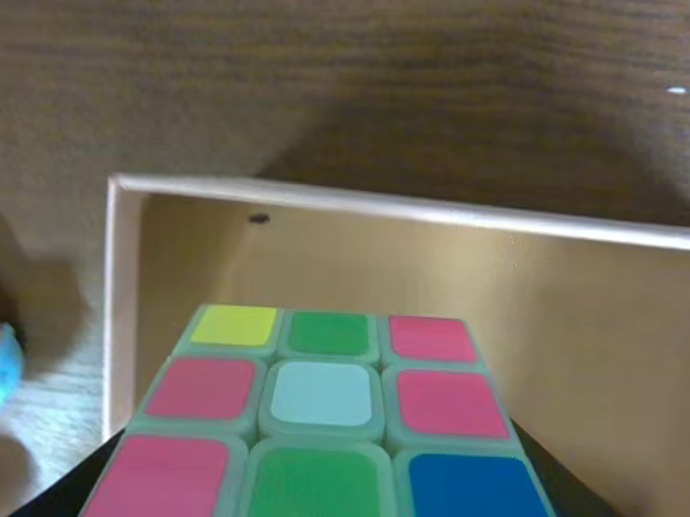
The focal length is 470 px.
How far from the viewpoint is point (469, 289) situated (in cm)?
19.9

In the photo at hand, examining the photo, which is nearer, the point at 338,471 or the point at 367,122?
the point at 338,471

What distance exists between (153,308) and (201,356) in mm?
151

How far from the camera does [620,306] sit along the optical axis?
0.635 feet

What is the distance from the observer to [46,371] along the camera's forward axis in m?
0.233

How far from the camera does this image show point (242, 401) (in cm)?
7.4

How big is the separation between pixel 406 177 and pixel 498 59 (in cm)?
5.6

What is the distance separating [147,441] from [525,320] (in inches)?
6.61

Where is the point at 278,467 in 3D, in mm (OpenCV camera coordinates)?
(-9, 28, 63)

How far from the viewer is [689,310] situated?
0.192m

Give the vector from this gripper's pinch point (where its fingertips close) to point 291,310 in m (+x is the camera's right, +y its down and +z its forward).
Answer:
(-0.003, -0.024, 0.004)

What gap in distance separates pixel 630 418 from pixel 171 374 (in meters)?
0.196

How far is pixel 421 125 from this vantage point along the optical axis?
192mm

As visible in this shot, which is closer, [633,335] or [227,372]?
[227,372]

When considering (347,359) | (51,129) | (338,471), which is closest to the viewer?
(338,471)

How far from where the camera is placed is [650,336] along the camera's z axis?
7.66 inches

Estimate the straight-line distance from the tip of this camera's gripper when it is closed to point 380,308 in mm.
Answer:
113

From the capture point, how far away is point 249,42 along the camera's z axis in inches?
7.64

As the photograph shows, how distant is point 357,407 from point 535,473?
0.026m

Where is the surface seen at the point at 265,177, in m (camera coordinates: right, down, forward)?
(-0.035, -0.036, 0.203)

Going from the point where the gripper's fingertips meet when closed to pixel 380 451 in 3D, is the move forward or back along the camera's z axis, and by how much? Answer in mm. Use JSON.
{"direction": "back", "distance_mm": 28}

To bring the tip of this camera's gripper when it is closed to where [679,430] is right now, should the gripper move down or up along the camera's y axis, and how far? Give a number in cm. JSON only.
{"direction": "down", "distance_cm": 3.5}

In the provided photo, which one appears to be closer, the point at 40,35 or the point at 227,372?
the point at 227,372

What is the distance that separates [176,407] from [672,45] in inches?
8.09

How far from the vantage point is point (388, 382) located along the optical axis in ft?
0.261

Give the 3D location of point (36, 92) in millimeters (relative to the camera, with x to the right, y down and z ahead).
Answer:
(-147, -79, 209)

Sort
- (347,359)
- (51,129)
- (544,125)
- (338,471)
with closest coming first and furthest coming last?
1. (338,471)
2. (347,359)
3. (544,125)
4. (51,129)
